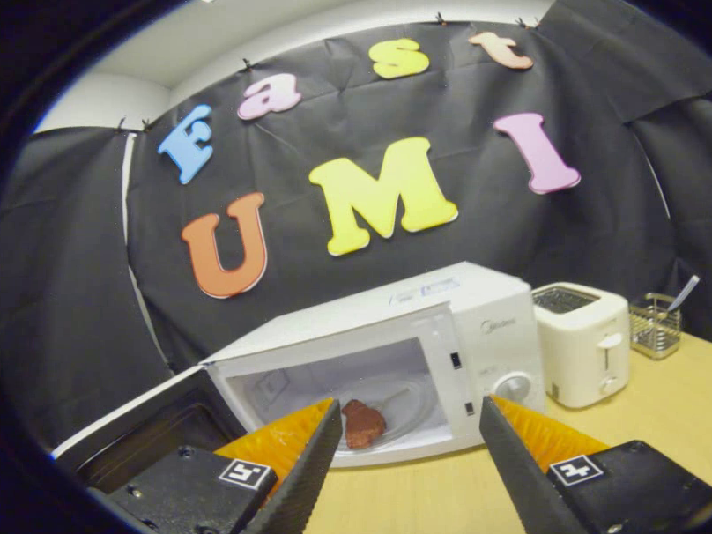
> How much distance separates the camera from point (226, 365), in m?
0.35
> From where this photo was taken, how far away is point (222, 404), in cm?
33
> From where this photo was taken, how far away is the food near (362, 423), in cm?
38
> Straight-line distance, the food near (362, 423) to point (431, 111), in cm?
90
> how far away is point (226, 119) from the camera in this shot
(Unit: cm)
77
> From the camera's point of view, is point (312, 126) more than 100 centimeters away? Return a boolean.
false
